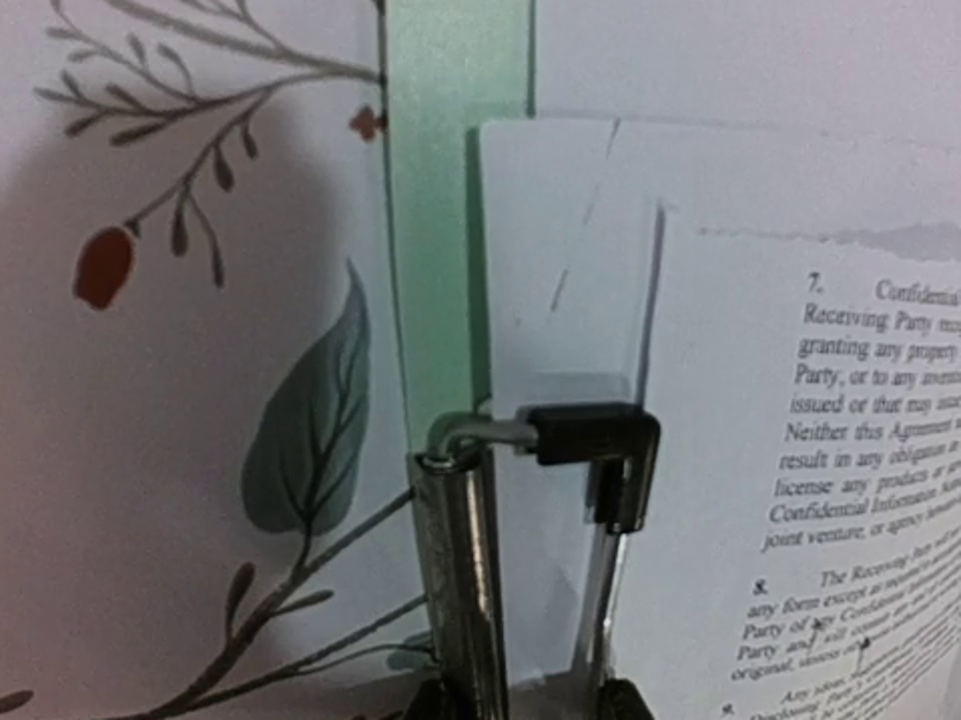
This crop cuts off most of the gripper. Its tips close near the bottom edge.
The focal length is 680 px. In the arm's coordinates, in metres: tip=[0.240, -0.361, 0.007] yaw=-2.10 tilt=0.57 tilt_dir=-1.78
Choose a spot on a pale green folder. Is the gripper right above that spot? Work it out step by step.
Pale green folder: at (458, 13)
Spot straight below the gripper: (527, 710)
Error right in the image ≈ -0.005 m
Error up in the image ≈ 0.096 m
Image right, in the arm's axes = (cos(yaw), sin(yaw)) = (cos(-2.10), sin(-2.10)) = (-0.505, -0.863)
Image up, in the arm's axes = (-sin(yaw), cos(yaw)) = (0.863, -0.505)
Move = error right · image right + error up · image up = -0.005 · (-0.505, -0.863) + 0.096 · (0.863, -0.505) = (0.085, -0.044) m
Goal = tip + move = (0.240, -0.361) + (0.085, -0.044) = (0.325, -0.405) m
Distance to move = √(0.085² + (-0.044)²) = 0.096 m
Lined up (within 0.02 m)? 0.096 ≥ 0.02, so no
